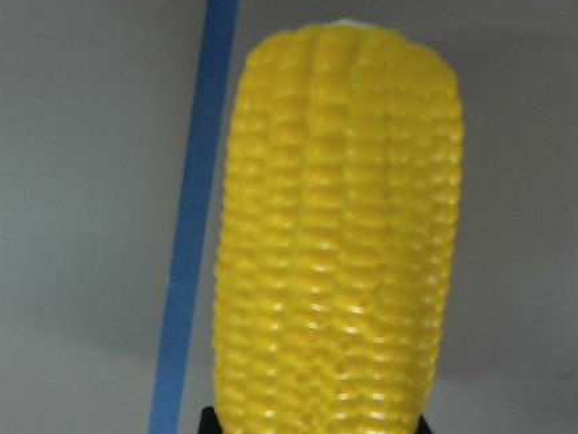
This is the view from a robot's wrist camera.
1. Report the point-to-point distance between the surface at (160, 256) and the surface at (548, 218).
approx. 4.6 inches
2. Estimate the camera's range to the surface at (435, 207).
approx. 5.3 inches
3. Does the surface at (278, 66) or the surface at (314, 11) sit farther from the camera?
the surface at (314, 11)
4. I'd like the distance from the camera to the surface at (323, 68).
approx. 5.1 inches
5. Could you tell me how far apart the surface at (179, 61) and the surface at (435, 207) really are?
approx. 3.8 inches
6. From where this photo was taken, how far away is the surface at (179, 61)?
approx. 7.4 inches
